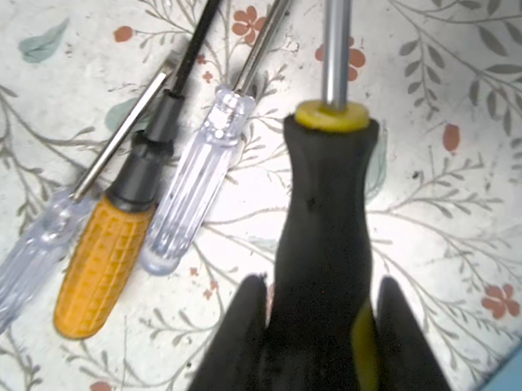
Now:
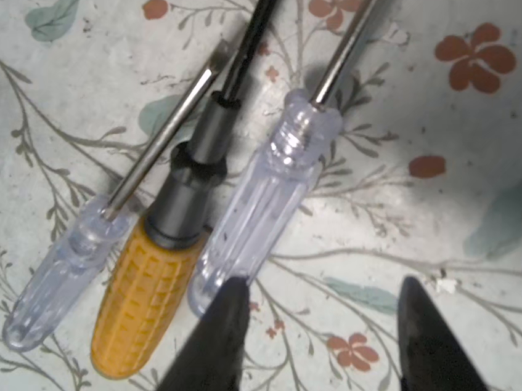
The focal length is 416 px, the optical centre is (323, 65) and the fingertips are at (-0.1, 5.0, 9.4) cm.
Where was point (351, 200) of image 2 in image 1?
[266, 168]
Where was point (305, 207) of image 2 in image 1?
[232, 178]
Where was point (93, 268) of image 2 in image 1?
[60, 246]
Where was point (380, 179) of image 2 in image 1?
[285, 149]
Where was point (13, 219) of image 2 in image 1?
out of view
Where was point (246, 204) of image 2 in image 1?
[187, 171]
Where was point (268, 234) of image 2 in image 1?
[204, 194]
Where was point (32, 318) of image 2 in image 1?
out of view
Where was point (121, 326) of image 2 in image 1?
[83, 282]
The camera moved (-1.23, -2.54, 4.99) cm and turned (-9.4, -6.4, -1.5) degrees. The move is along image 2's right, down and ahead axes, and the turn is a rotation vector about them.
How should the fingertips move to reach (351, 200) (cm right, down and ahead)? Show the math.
Same point in image 1: (266, 168)
Lens distortion: small
Without the rotation = (266, 168) rotated by (9.4, 6.4, 1.5) degrees = (312, 96)
Parallax in y = 96 - 200 = -104 px
Pixels from centre = 96 - 65 = 31 px
Depth = (focal length × move down - pixels from centre × move ahead) / parallax = (416 × (-2.54) - 31 × 4.99) / (-104) = (-1056.64 - 154.69) / (-104) = -1211.33 / (-104) = 11.6 cm
Right of the camera ≈ 0.8 cm
Down from the camera ≈ 3.6 cm
From the fingertips = (right, down, depth) - fingertips = (0.8, 3.6, 11.6) - (-0.1, 5.0, 9.4) = (0.9, -1.4, 2.2) cm
Between the fingers? no
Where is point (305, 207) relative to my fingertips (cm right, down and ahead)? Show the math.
Same point in image 1: (232, 178)
Lens distortion: small
Without the rotation = (232, 178) rotated by (9.4, 6.4, 1.5) degrees = (280, 104)
Parallax in y = 104 - 207 = -103 px
Pixels from centre = 104 - 65 = 39 px
Depth = (focal length × move down - pixels from centre × move ahead) / parallax = (416 × (-2.54) - 39 × 4.99) / (-103) = (-1056.64 - 194.61) / (-103) = -1251.25 / (-103) = 12.1 cm
Right of the camera ≈ -0.5 cm
Down from the camera ≈ 3.9 cm
From the fingertips = (right, down, depth) - fingertips = (-0.5, 3.9, 12.1) - (-0.1, 5.0, 9.4) = (-0.4, -1.1, 2.7) cm
Between the fingers? no
